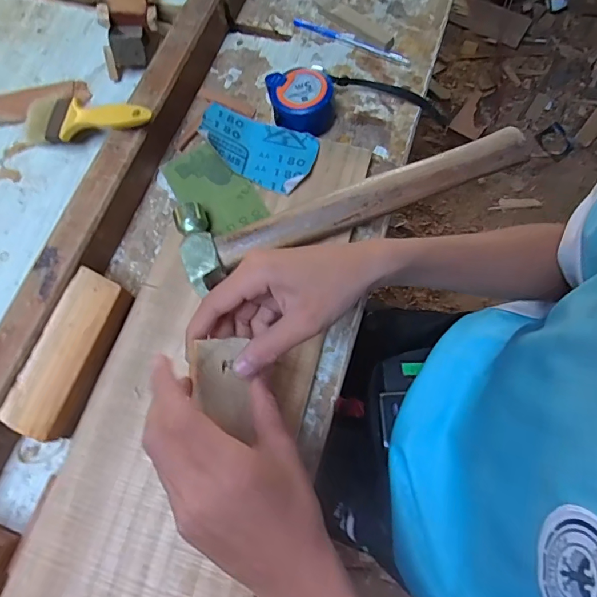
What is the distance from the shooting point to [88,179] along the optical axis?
1.305 feet

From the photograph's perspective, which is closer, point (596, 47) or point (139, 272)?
point (139, 272)

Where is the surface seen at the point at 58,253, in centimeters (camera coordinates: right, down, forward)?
(-19.6, -3.9, 37.8)

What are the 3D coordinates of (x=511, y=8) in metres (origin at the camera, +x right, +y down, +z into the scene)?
(0.674, -0.918, 1.312)

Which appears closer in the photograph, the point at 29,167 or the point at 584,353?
the point at 584,353

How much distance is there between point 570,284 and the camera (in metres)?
0.340

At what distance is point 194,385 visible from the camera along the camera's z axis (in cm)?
28.0

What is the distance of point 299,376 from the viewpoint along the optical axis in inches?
14.39

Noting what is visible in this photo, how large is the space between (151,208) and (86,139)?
11.3 centimetres

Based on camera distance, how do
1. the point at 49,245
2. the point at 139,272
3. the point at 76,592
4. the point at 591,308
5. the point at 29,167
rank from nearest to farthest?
the point at 591,308
the point at 76,592
the point at 49,245
the point at 139,272
the point at 29,167

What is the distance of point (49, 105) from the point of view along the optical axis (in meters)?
0.451

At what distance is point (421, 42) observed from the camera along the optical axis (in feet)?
1.520

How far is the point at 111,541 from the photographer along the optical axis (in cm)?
34.7

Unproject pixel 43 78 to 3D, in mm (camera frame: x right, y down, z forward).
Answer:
(-286, -250, 494)

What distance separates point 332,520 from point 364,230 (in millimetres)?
336

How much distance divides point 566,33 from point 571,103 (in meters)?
0.271

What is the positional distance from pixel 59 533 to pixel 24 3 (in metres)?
0.583

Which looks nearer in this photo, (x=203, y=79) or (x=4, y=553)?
(x=4, y=553)

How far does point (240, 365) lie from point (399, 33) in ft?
1.333

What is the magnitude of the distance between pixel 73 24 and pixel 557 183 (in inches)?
47.15

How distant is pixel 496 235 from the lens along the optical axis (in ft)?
1.114

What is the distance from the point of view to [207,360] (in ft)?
0.929

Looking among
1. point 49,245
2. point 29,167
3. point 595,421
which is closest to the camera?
point 595,421
